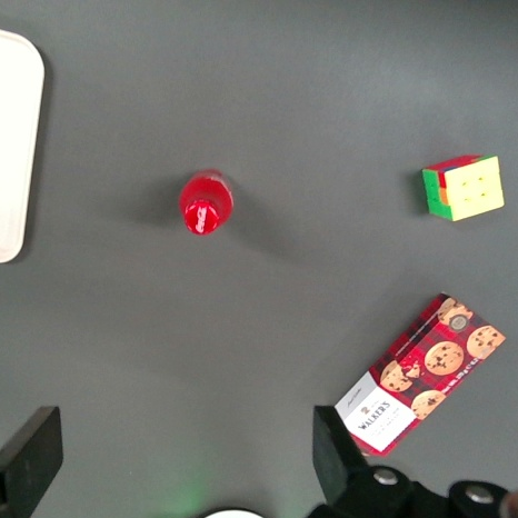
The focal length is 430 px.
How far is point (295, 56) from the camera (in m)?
0.48
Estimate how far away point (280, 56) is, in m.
0.48
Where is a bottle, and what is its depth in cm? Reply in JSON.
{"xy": [206, 197], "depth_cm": 36.7}
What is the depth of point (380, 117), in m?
0.50
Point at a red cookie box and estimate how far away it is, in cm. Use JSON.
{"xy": [450, 339], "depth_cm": 53.8}
